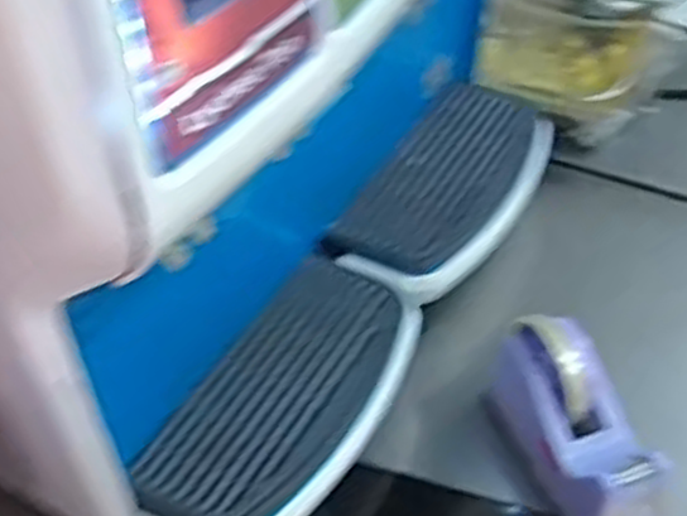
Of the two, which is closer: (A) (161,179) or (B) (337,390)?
(A) (161,179)

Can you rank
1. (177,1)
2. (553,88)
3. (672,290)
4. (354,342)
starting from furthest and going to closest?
(553,88)
(672,290)
(354,342)
(177,1)

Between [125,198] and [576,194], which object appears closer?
[125,198]

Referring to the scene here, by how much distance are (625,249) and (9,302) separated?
64.9 cm

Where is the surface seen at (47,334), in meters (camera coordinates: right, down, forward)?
(-0.148, 0.039, 0.492)

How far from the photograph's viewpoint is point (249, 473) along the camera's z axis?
0.662 metres

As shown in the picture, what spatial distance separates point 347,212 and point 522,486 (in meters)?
0.266

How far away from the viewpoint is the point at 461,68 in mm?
919

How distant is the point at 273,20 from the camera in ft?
1.366

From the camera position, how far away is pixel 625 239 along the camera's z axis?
0.951m

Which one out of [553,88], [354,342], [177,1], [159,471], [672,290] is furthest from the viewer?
[553,88]

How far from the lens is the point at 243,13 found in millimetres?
397

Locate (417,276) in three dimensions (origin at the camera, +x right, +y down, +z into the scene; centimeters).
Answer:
(6.0, 1.5, 79.0)

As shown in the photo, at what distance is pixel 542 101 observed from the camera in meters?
0.986

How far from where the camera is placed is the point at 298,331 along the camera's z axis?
73.8 centimetres

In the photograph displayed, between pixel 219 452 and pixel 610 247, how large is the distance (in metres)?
0.480

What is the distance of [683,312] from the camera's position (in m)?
0.921

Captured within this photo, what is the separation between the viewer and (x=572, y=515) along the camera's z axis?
705 mm

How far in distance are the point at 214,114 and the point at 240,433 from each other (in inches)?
13.07

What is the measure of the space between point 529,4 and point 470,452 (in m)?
0.583

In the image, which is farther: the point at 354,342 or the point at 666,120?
the point at 666,120

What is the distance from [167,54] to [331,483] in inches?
15.76

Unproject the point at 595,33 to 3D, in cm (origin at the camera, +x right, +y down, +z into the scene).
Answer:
(28.5, -25.4, 109.4)
